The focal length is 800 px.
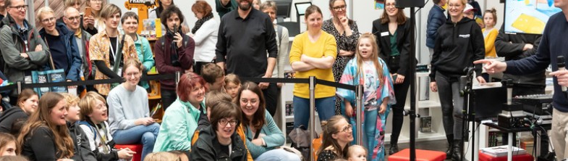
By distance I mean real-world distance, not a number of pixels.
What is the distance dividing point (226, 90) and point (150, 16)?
2.56 metres

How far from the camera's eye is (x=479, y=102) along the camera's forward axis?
5.78 meters

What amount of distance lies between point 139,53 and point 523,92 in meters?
3.27

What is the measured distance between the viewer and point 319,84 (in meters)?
6.32

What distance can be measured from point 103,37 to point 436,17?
10.3ft

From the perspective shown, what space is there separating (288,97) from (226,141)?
3611 mm

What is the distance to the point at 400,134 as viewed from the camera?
26.3 ft

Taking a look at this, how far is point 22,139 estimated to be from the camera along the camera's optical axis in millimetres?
4403

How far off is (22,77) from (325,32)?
8.13 ft

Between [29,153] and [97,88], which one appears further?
[97,88]

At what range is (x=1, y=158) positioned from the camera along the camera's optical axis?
343cm

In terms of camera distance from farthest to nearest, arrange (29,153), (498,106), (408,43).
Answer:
(408,43) → (498,106) → (29,153)

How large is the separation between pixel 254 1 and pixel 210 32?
102 cm

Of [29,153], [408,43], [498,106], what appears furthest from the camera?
[408,43]

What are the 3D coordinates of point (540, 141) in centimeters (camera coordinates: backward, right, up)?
(-616, 195, -46)

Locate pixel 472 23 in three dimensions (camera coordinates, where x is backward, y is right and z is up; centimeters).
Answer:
(-694, 162, 49)

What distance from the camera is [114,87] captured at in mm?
6227

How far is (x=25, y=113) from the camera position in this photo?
16.4ft

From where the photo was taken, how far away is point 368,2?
29.1ft

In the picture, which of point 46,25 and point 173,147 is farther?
point 46,25

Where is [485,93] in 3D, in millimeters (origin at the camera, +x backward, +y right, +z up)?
(-5779, 1435, -95)

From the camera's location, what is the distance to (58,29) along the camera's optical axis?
6450 mm

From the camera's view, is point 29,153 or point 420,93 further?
point 420,93
